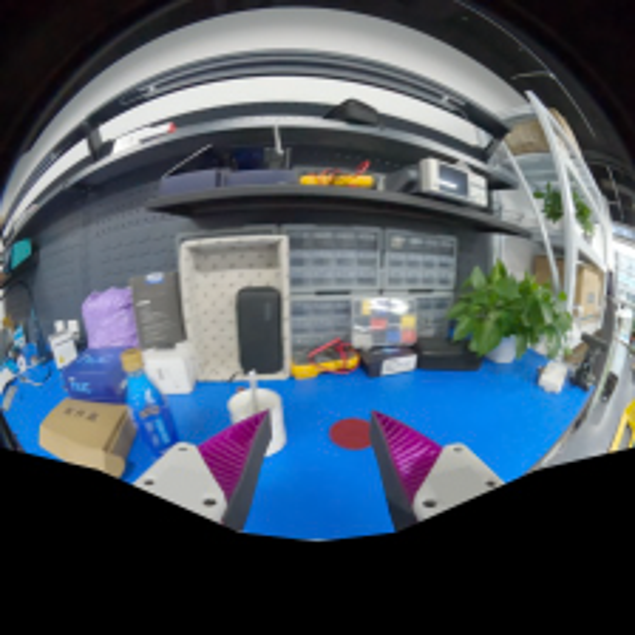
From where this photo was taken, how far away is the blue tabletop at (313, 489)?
Approximately 29.9 centimetres.
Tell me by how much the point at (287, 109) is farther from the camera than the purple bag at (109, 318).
Approximately 12.4 centimetres.
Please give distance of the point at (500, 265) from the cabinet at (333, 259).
Approximately 54.3 centimetres.
